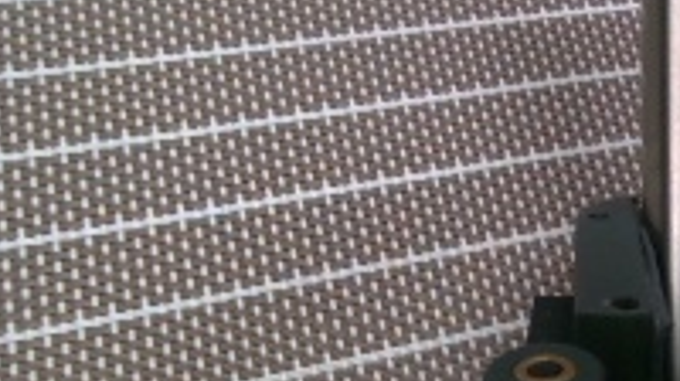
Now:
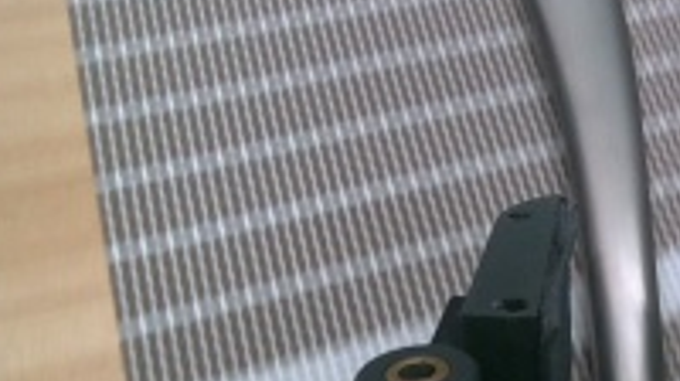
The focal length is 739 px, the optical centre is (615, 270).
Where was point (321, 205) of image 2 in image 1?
[240, 294]
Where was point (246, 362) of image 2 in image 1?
out of view
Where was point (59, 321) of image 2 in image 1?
out of view
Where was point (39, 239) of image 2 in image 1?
out of view
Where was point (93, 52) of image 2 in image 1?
out of view
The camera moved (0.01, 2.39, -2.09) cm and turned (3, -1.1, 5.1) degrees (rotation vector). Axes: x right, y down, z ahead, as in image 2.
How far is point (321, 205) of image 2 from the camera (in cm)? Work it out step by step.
Same point in image 1: (240, 294)
Lens distortion: small
Corrected for the turn = (240, 294) rotated by (-3, 1.1, -5.1) degrees = (261, 365)
Parallax in y = 365 - 205 = 160 px
Pixels from centre = 365 - 270 = 95 px
Depth = (focal length · move down - pixels from centre · move ahead) / parallax = (739 · 2.39 - 95 · (-2.09)) / 160 = (1766.21 - (-198.55)) / 160 = 1964.76 / 160 = 12.3 cm
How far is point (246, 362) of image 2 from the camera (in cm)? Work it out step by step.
Same point in image 1: out of view, so can't triangulate
Estimated depth ≈ 11.2 cm
